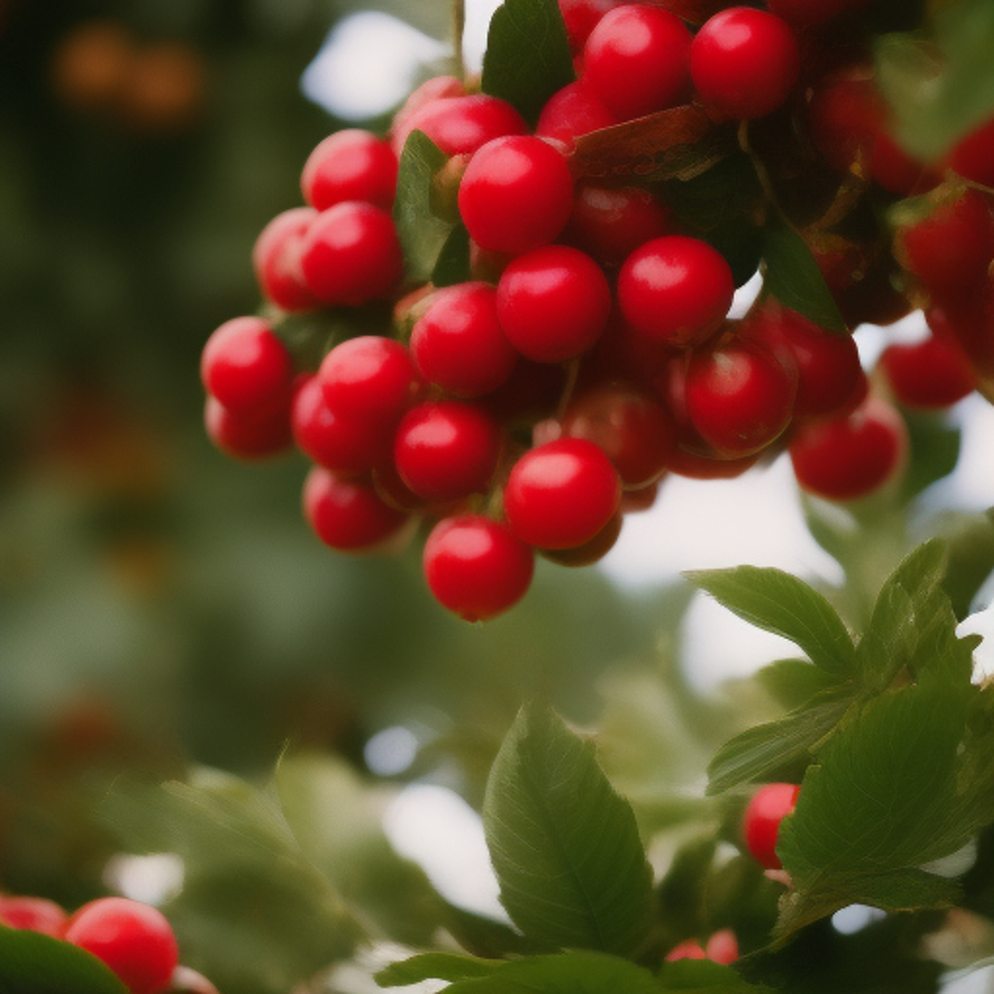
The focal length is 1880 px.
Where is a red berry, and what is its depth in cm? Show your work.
Location: (463, 123)
Endpoints: (395, 129), (523, 119)
Size in the image = sqrt((523 - 395)**2 + (129 - 119)**2) = 128 px
True size ~ 1.1 cm
Distance = focal length * true size / size in the image = 1880 * 1.1 / 128 = 16.2 cm
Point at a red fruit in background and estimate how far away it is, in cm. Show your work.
Location: (515, 195)
Endpoints: (484, 247), (546, 142)
Size in the image = sqrt((546 - 484)**2 + (247 - 142)**2) = 122 px
True size ~ 1.0 cm
Distance = focal length * true size / size in the image = 1880 * 1.0 / 122 = 15.4 cm
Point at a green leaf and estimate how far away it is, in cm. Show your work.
Location: (565, 841)
Endpoints: (519, 713), (610, 952)
Size in the image = sqrt((610 - 519)**2 + (952 - 713)**2) = 256 px
True size ~ 2.0 cm
Distance = focal length * true size / size in the image = 1880 * 2.0 / 256 = 14.7 cm
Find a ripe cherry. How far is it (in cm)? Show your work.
Location: (554, 303)
Endpoints: (529, 358), (577, 249)
Size in the image = sqrt((577 - 529)**2 + (358 - 249)**2) = 119 px
True size ~ 1.0 cm
Distance = focal length * true size / size in the image = 1880 * 1.0 / 119 = 15.8 cm
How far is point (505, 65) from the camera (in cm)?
16.6
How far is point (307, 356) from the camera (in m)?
0.189
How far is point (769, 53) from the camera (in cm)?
15.2
